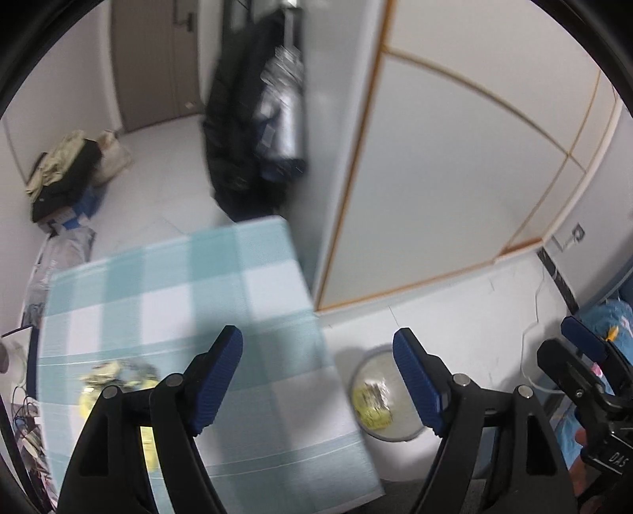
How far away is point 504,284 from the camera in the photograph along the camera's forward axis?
897 mm

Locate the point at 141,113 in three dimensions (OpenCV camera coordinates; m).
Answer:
(-1.630, -1.459, 1.471)

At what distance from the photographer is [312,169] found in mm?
363

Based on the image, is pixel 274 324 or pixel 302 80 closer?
pixel 274 324

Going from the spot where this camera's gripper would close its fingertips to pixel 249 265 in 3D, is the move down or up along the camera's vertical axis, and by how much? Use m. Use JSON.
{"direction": "up", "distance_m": 0.039}

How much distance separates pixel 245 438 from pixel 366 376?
1.501 feet

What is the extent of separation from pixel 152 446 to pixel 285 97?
469 mm

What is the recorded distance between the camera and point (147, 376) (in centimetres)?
20.0

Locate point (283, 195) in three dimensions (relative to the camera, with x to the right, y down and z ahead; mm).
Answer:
(-64, -149, 474)

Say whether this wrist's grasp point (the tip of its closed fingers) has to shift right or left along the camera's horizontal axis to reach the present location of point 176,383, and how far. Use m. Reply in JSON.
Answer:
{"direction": "left", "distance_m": 0.047}

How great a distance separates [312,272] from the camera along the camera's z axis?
1.566 feet

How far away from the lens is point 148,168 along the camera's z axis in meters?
1.15

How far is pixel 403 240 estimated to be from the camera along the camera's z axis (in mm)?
465

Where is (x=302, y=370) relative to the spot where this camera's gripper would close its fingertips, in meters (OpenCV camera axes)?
(-0.014, 0.067, 0.101)

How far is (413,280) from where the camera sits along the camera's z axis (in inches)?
25.85

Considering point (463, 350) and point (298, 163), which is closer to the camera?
point (298, 163)

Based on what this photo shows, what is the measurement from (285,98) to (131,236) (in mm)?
934

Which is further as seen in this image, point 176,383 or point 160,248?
point 160,248

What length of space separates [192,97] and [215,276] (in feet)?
7.51

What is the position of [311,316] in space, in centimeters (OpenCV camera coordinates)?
(-0.5, 5.2, 26.7)

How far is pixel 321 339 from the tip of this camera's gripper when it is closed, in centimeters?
12.9

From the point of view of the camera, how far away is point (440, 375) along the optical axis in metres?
0.07

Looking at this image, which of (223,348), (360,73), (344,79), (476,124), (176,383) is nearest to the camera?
(176,383)

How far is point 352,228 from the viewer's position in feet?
1.25

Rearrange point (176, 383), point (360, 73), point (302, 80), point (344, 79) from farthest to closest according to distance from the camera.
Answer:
point (302, 80)
point (344, 79)
point (360, 73)
point (176, 383)

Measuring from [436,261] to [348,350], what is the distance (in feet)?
1.16

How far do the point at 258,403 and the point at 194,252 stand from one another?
21.0cm
